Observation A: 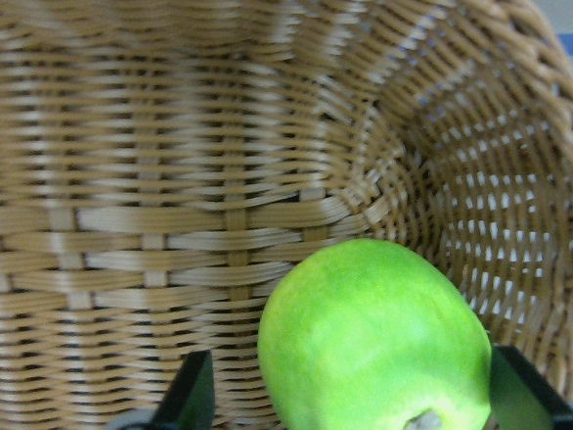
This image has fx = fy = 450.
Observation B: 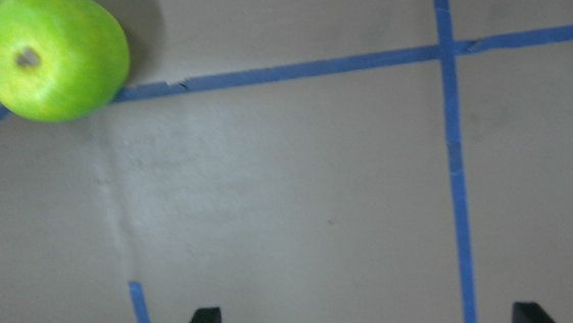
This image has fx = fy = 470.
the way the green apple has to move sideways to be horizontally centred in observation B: right.
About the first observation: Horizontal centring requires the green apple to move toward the left.
